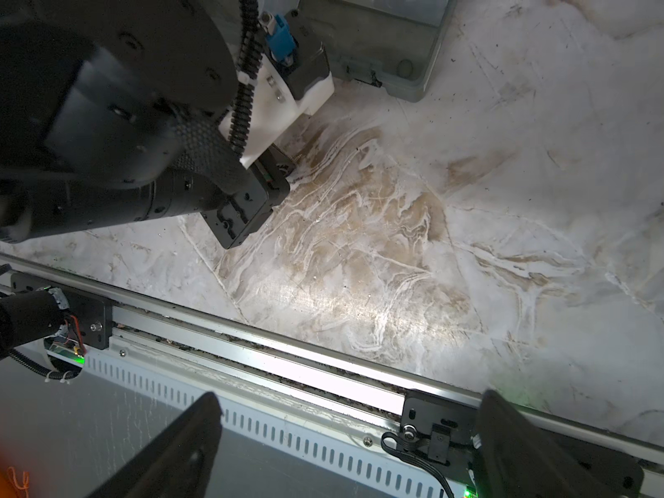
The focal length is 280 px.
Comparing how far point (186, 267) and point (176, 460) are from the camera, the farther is point (186, 267).
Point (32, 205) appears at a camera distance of 12.6cm.
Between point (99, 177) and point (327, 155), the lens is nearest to point (99, 177).
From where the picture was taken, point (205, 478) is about 8.8cm away.
